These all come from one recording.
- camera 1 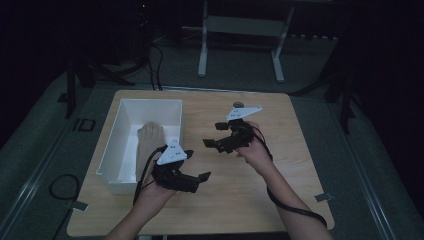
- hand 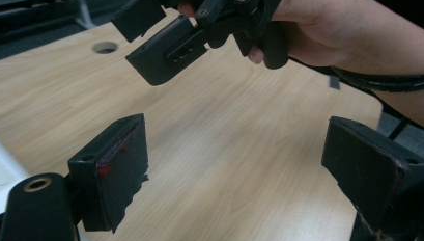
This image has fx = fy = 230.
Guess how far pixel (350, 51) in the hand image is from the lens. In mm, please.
I'd say 185 mm.

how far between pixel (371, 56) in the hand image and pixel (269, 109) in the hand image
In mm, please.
I get 208 mm.

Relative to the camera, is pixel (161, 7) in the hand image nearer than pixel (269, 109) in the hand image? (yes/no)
yes

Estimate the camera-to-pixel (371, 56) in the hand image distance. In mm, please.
Around 187 mm.

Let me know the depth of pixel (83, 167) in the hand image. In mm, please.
The depth is 63 mm.

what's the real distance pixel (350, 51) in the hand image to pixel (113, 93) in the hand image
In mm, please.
Somewhere around 337 mm.

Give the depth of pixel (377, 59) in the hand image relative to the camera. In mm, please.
The camera is 189 mm from pixel (377, 59) in the hand image.

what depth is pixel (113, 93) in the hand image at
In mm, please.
Around 374 mm.

